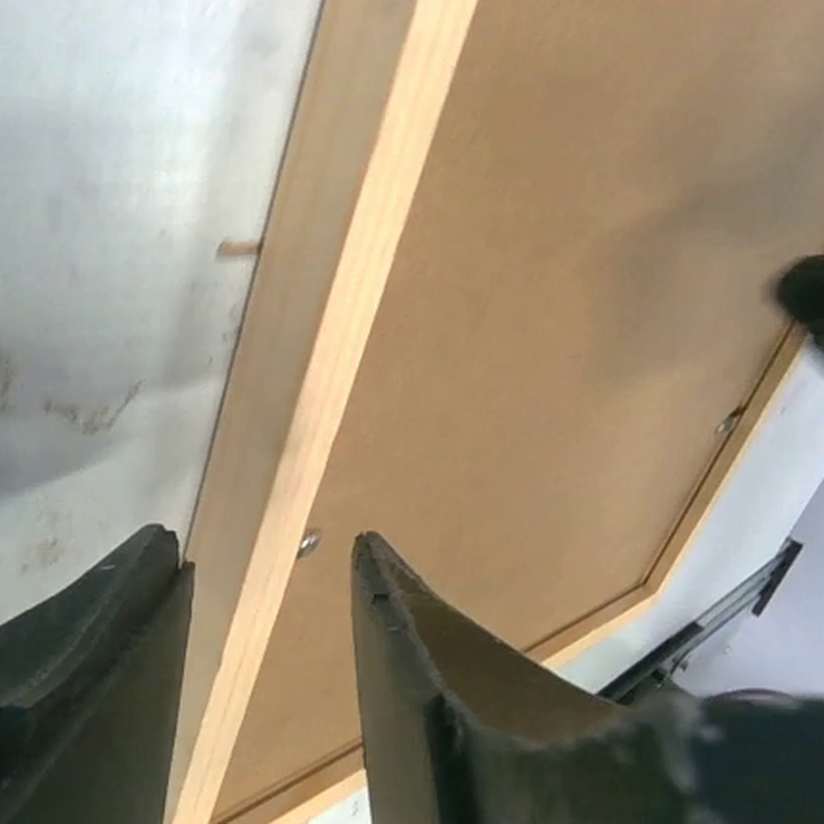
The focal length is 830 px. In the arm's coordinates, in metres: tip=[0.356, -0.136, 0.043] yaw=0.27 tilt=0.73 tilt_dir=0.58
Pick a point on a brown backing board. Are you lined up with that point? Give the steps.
Brown backing board: pixel (677, 114)
Spot straight below the gripper: (155, 448)
Error right in the picture ~ 0.168 m
Error up in the picture ~ 0.037 m
Picture right, in the arm's axes = (cos(yaw), sin(yaw)) = (cos(0.27), sin(0.27)) = (0.964, 0.267)
Picture up, in the arm's axes = (-sin(yaw), cos(yaw)) = (-0.267, 0.964)
Move = error right * picture right + error up * picture up = 0.168 * (0.964, 0.267) + 0.037 * (-0.267, 0.964) = (0.152, 0.081) m
Target = tip + move = (0.356, -0.136) + (0.152, 0.081) = (0.508, -0.055) m
Distance to move = sqrt(0.152**2 + 0.081**2) = 0.172 m
Lined up (within 0.02 m)? 0.172 >= 0.02, so no
